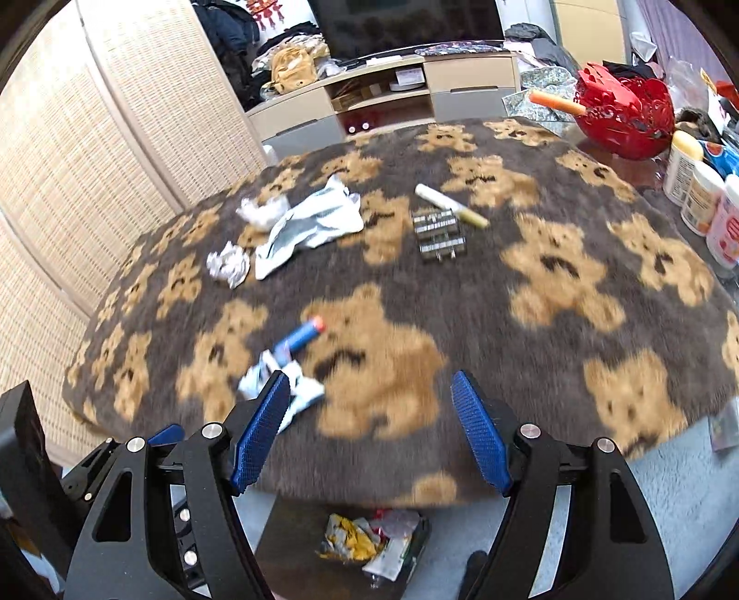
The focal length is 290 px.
what is distance of the white stick to the camera
Answer:
approximately 25.8 cm
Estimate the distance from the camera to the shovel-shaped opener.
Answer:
not in view
How much more distant from the viewpoint is the point at (373, 75) than the point at (372, 351)?
Answer:
approximately 98.2 cm
